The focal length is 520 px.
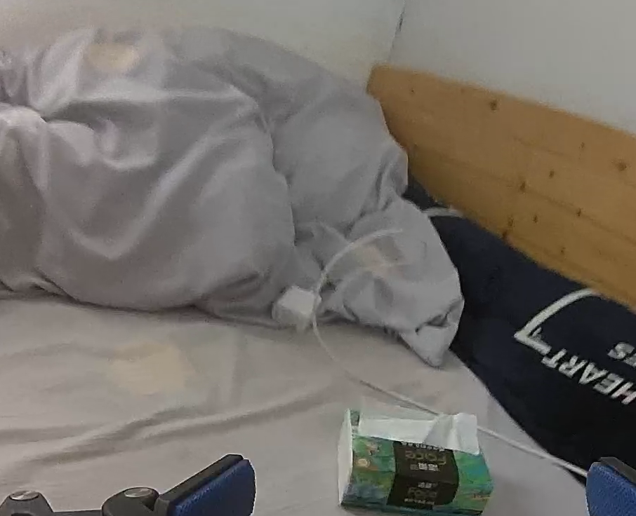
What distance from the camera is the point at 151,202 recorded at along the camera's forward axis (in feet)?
2.073

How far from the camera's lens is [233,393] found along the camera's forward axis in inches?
19.45

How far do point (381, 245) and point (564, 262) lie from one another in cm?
32.7

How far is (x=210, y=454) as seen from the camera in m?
0.408

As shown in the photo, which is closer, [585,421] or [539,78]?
[585,421]

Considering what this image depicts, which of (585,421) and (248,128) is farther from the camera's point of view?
(248,128)

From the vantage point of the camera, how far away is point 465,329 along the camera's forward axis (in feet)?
2.220

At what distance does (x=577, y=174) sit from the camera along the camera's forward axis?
804 mm

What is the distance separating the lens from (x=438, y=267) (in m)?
0.722

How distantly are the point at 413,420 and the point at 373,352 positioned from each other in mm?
219

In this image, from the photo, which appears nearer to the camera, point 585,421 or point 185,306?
point 585,421

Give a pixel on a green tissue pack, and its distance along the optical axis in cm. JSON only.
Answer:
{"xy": [415, 467], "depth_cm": 36.8}

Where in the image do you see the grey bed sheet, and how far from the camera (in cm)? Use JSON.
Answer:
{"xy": [60, 407], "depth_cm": 41.7}

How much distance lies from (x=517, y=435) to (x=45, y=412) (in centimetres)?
47.5

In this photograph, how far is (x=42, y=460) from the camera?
1.160 feet

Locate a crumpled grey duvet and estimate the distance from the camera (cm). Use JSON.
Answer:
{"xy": [144, 169], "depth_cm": 64.4}

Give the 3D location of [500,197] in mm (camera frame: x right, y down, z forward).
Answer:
(335, -120, 939)

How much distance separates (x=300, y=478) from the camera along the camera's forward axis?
40.0 cm

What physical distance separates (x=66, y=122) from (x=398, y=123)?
750 millimetres

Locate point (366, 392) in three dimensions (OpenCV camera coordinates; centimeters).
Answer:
(5.1, 14.3, 54.6)
